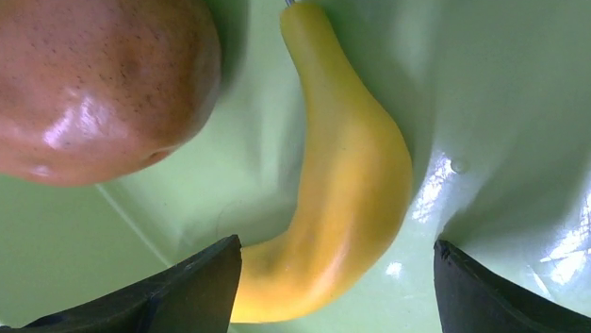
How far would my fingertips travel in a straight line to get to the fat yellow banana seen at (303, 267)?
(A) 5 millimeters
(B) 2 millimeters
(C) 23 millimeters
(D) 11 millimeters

(C)

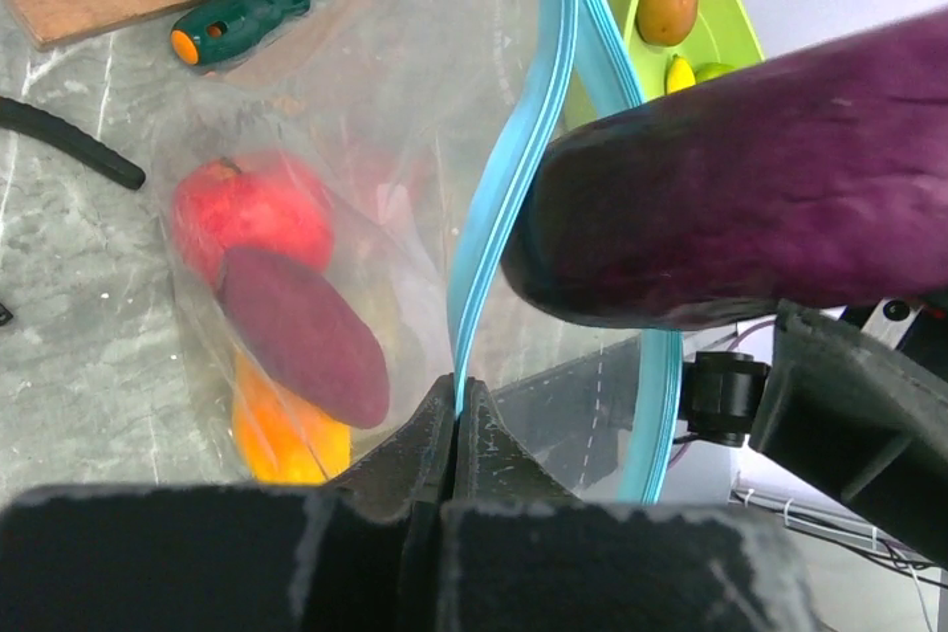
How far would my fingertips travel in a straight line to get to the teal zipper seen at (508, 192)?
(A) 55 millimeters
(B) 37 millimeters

(A)

